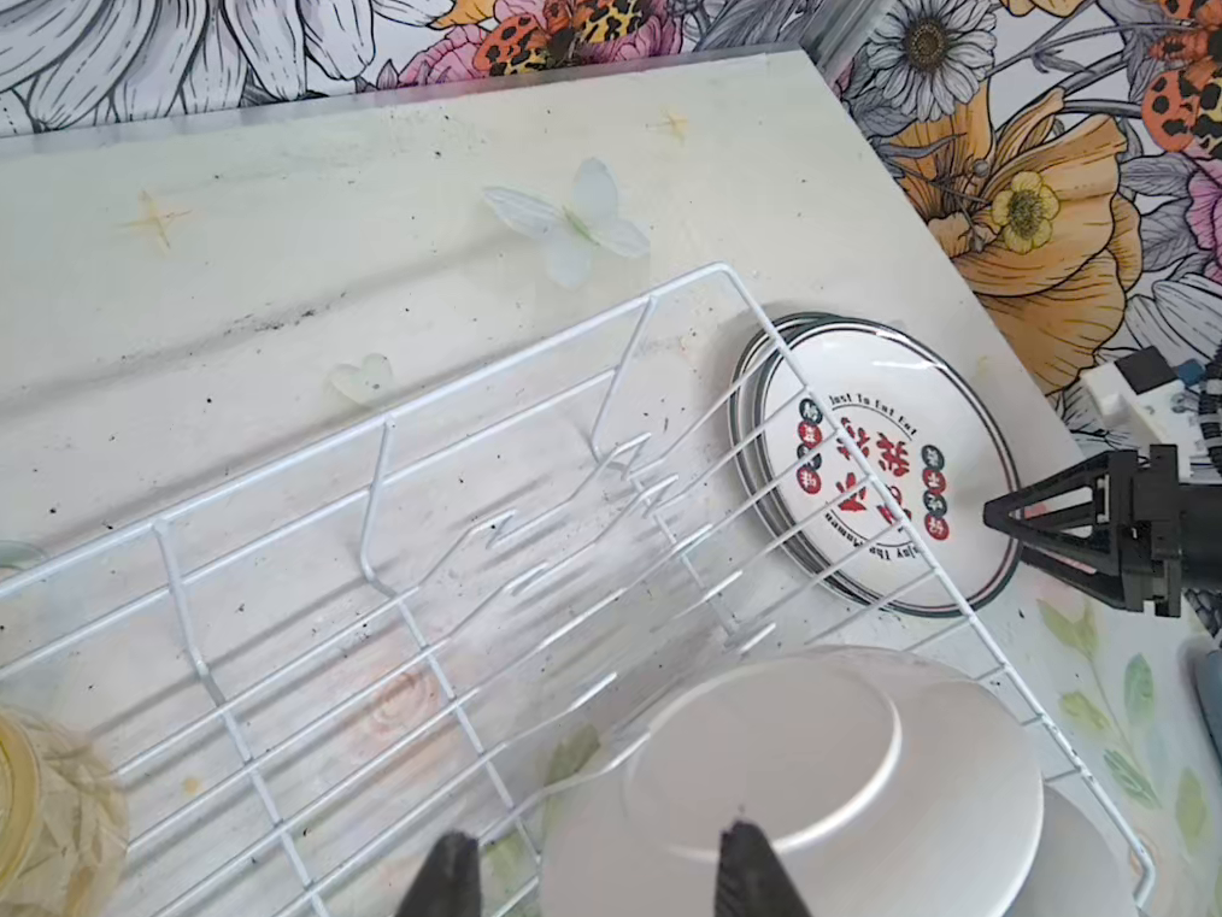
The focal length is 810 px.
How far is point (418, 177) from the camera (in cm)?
51.4
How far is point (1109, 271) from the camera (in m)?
0.671
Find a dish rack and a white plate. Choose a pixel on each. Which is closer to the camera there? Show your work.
Dish rack: at (354, 651), depth ≈ 37.9 cm
White plate: at (909, 842), depth ≈ 27.2 cm
Compare the depths: 27.2 < 37.9
Closer: white plate
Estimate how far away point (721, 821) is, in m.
0.299
